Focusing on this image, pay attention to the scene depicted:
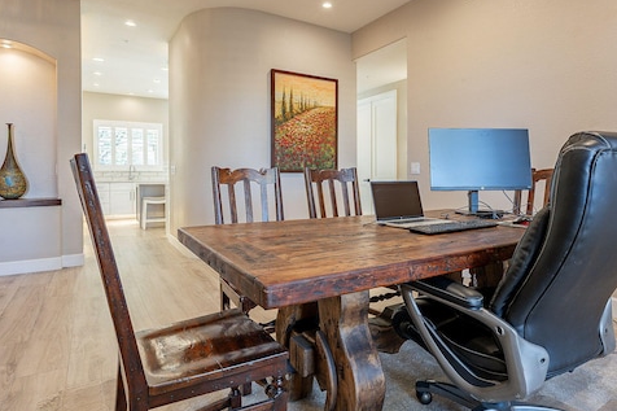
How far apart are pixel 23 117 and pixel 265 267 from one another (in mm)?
4463

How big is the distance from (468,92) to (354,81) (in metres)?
2.04

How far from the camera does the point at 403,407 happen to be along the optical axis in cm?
160

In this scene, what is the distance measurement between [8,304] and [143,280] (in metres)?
0.96

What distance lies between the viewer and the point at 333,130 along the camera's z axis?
4.79 meters

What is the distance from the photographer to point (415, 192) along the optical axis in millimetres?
2006

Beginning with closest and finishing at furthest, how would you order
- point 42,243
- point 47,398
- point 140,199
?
point 47,398 → point 42,243 → point 140,199

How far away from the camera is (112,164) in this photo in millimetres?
8972

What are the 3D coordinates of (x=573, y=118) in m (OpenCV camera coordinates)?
(2.00, -0.66, 2.56)

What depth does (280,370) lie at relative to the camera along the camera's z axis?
1180 mm

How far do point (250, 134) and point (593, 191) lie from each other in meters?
3.91

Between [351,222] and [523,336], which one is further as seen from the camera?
[351,222]

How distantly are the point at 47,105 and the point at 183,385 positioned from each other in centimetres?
444

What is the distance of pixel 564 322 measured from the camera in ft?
3.34

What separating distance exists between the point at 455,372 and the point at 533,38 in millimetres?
2842

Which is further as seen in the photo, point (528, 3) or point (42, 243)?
point (42, 243)

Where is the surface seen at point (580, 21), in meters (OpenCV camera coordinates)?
(2.01, -1.36, 2.46)

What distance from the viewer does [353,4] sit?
159 inches

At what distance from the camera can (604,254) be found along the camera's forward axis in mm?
908

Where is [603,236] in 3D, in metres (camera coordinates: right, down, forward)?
(0.74, 0.08, 0.87)

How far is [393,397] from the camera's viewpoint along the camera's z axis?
1681 mm

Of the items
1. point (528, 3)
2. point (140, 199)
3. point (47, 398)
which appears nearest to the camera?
point (47, 398)

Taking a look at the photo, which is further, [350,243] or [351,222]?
[351,222]
